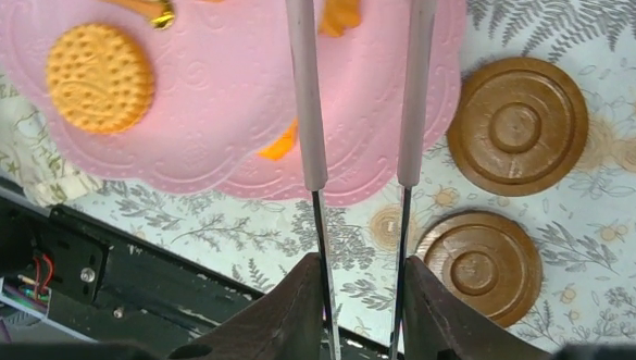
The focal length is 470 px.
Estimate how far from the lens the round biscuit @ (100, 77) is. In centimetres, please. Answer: Approximately 21.7 centimetres.
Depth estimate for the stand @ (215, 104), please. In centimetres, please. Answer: Approximately 21.4 centimetres.
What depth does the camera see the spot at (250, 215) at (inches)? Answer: Approximately 17.6 inches.
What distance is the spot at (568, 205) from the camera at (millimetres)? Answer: Approximately 367 millimetres.
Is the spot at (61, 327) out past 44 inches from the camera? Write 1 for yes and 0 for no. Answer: 0
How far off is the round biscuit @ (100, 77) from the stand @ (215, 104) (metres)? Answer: Approximately 0.051 metres.
